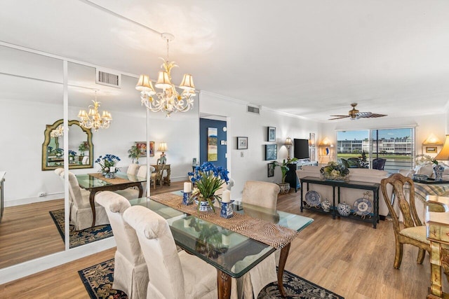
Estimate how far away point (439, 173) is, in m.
3.29
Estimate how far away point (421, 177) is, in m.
3.40
